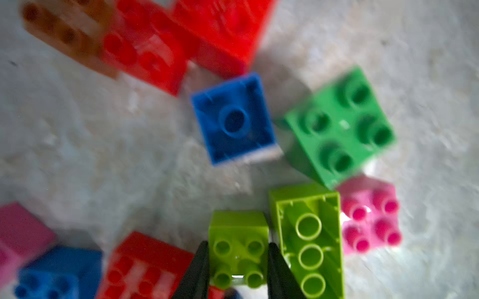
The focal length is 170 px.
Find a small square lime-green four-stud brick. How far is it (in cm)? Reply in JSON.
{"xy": [237, 261], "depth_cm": 8.8}
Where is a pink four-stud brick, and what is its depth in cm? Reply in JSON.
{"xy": [370, 222], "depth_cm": 9.4}
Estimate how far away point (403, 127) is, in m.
0.102
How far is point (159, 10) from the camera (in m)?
0.071
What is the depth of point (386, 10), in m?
0.094
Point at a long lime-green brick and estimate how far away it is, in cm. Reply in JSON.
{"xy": [308, 243], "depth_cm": 9.3}
